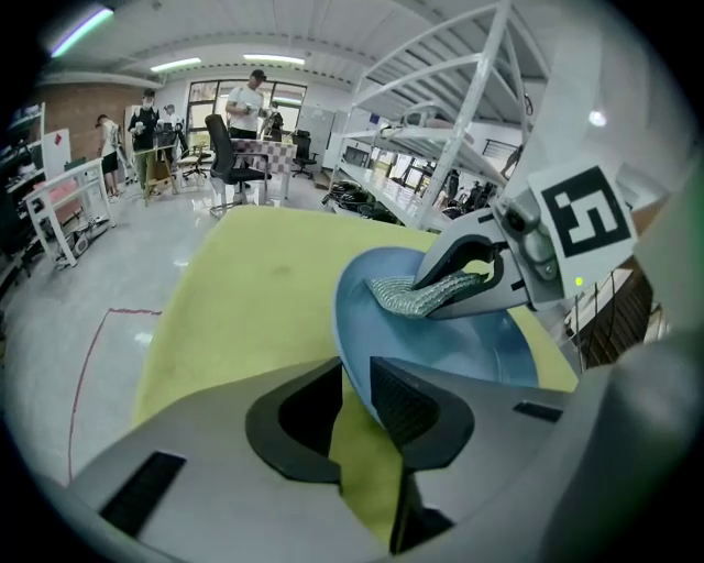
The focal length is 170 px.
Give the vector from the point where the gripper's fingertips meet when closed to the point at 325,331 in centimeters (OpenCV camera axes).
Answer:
(-3.5, -0.5, 3.4)

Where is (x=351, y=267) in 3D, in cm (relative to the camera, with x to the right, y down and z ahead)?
(-0.4, -1.1, 17.0)

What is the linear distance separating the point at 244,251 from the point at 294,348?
139 millimetres

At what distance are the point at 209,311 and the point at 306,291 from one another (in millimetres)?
94

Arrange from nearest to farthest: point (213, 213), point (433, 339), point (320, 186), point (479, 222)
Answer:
point (479, 222)
point (433, 339)
point (213, 213)
point (320, 186)

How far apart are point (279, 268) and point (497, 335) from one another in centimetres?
28.4

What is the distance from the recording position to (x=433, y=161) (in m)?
1.186

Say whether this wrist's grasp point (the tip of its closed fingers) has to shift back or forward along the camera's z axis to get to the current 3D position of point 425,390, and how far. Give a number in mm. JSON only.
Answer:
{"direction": "back", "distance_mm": 48}

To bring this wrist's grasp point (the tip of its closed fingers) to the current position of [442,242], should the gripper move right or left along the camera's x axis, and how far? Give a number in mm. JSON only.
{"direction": "right", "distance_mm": 79}

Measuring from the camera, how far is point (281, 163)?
1505 millimetres

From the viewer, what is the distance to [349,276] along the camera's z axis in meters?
0.165

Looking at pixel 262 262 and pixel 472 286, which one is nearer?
pixel 472 286

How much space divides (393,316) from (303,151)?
481.1 cm

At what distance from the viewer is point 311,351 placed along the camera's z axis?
0.127 m

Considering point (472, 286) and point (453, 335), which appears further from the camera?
point (453, 335)

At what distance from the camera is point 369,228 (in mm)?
341

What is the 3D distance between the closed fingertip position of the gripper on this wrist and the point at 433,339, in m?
0.098

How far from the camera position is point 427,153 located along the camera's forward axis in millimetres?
1001

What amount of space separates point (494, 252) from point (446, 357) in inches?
4.63

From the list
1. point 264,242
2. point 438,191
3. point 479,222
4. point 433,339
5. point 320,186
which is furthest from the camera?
point 320,186

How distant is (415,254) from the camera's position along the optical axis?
22.7 centimetres

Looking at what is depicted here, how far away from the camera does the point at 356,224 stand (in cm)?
33.4

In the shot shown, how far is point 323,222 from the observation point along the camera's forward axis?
29.7 centimetres

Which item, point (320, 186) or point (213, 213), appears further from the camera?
point (320, 186)

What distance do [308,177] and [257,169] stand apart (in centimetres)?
262.4

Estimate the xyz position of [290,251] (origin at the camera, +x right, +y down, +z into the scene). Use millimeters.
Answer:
(-86, -36, 211)

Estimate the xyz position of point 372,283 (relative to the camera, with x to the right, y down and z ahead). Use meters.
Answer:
(0.019, 0.005, 0.180)
